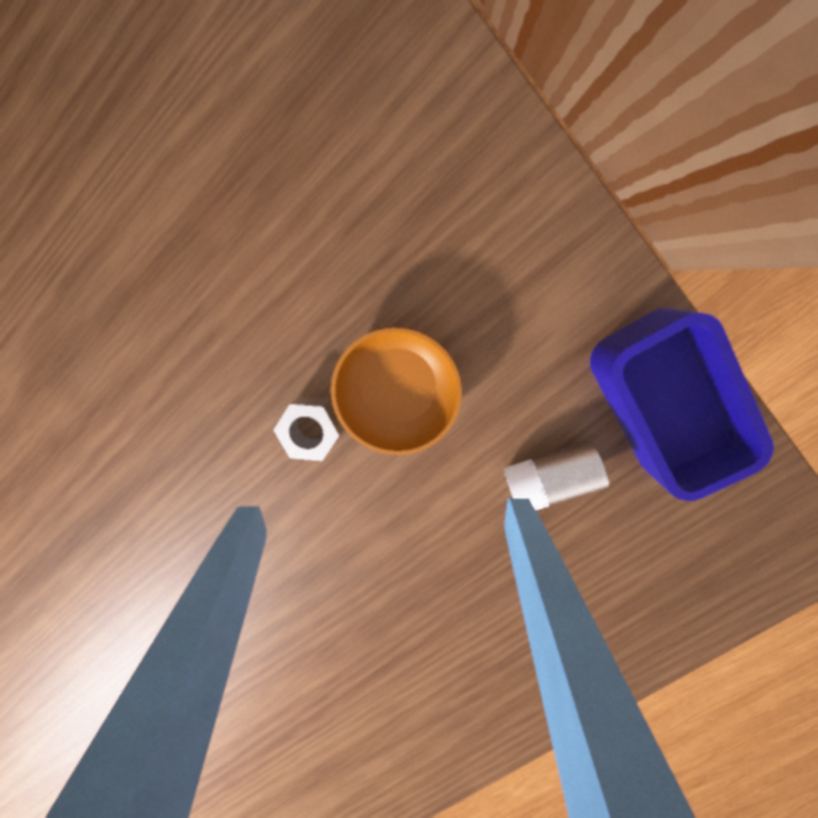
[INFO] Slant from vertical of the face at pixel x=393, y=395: 90°
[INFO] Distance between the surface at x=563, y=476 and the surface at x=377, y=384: 0.137 m
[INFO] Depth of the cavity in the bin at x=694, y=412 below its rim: 0.032 m
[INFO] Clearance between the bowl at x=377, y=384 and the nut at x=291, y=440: 0.007 m
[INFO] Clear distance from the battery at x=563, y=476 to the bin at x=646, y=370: 0.024 m
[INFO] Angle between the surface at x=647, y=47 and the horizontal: 90°
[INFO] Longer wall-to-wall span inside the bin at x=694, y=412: 0.099 m
